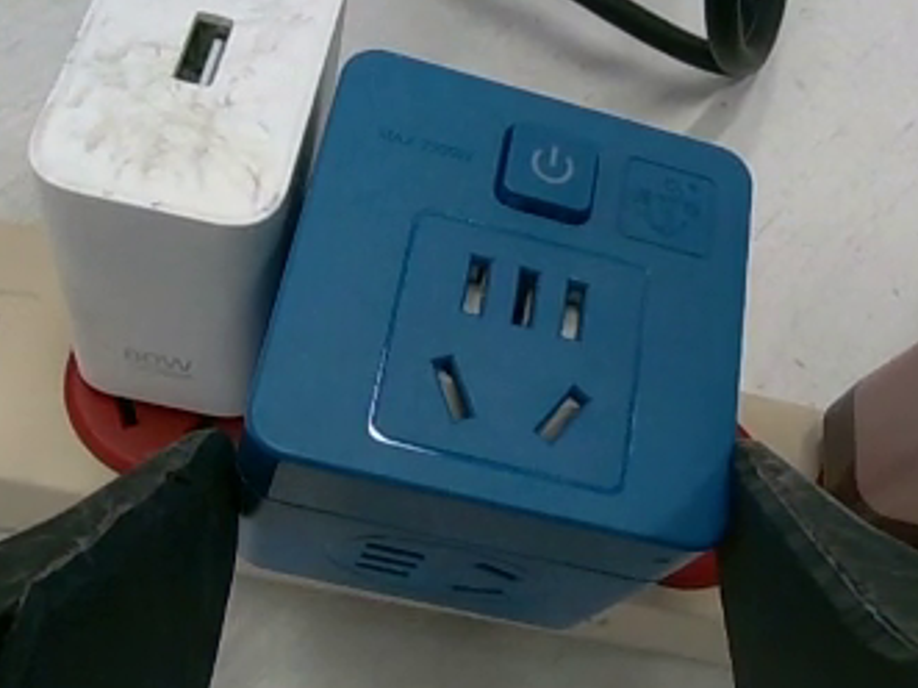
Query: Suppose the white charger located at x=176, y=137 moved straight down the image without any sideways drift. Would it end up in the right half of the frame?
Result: no
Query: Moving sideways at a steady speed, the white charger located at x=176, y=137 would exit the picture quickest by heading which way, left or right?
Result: left
